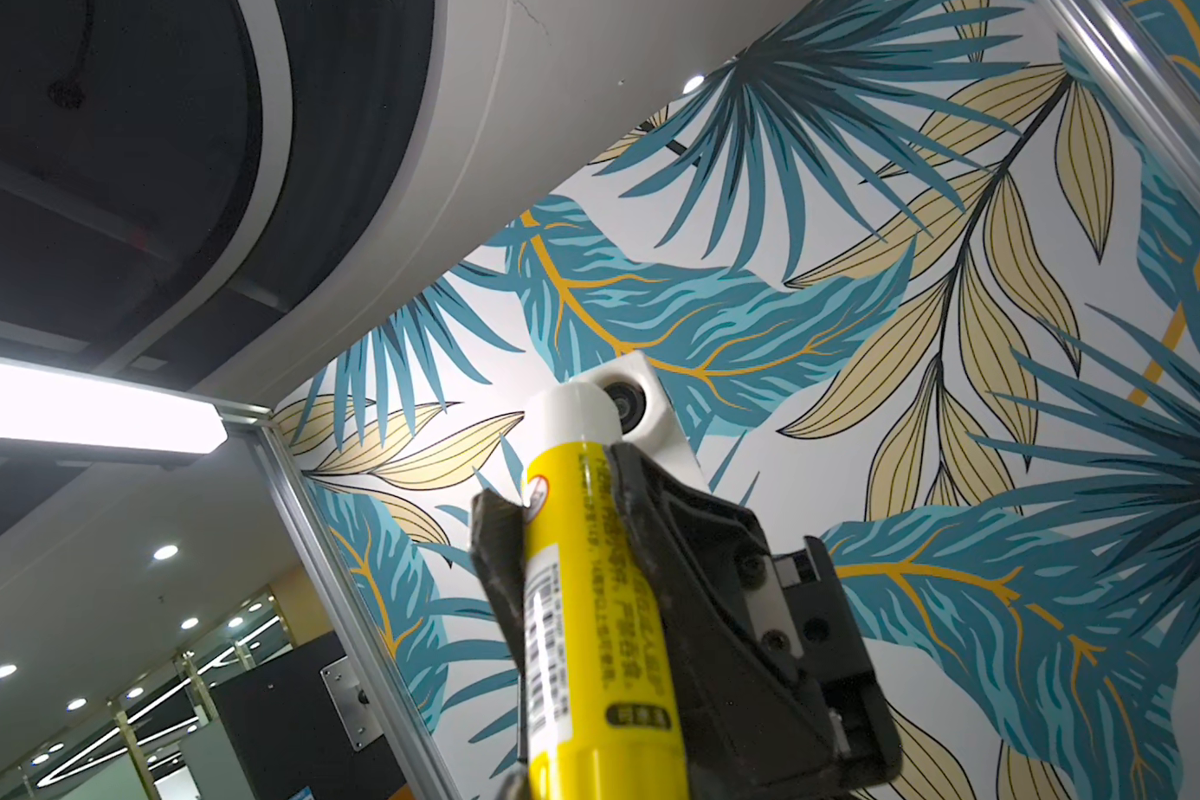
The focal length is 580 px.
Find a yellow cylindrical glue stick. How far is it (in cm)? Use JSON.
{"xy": [606, 742], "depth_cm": 8.1}
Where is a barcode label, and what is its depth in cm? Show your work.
Pixel: (543, 576)
Endpoints: (541, 551), (551, 748)
Apparent size = √((551 - 541)² + (748 - 551)²) = 197 px
Real size ≈ 3.1 cm
Distance from the camera = focal length · real size / apparent size = 580 · 3.1 / 197 = 9.1 cm
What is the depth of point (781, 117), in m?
0.645
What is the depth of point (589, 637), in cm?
9.0
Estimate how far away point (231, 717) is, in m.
0.689
